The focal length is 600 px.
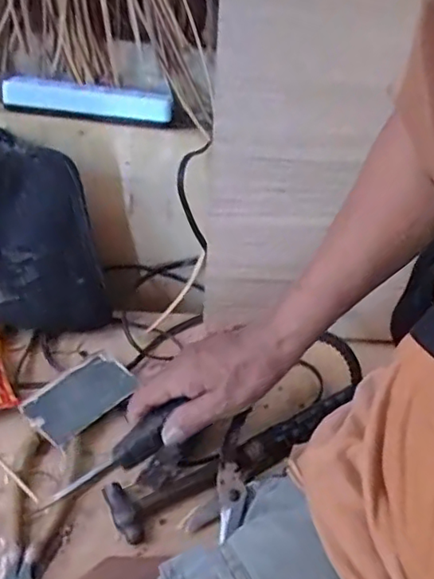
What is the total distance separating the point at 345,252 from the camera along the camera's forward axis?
44.1 cm

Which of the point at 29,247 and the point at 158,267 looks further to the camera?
the point at 158,267

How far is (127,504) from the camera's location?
1.576 ft

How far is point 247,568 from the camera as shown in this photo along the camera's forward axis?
36.4cm

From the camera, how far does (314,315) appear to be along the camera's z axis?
44.8cm

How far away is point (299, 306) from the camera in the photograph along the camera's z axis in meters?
0.45

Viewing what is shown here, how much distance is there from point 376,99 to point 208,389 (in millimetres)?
310

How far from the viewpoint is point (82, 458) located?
0.52 metres

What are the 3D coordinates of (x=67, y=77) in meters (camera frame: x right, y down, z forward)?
(-0.158, -0.223, 0.658)

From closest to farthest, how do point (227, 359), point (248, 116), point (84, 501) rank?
1. point (227, 359)
2. point (84, 501)
3. point (248, 116)

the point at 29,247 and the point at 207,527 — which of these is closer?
the point at 207,527

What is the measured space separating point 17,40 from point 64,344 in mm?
326

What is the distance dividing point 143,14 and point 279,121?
19.5cm

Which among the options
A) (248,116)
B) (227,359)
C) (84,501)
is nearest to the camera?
(227,359)

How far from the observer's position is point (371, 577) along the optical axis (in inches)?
12.81

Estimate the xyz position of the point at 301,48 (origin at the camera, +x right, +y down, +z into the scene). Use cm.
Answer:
(7.5, -21.4, 55.1)

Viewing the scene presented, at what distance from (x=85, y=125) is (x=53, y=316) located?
0.641 ft

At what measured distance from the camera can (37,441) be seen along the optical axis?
20.85 inches

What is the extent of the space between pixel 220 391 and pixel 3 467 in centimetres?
20.8

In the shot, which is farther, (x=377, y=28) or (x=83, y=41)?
(x=83, y=41)

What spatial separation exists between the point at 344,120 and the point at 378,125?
0.105 feet

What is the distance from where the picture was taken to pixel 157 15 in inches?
25.03

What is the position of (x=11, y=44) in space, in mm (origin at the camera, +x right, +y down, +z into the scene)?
(-216, -256, 657)
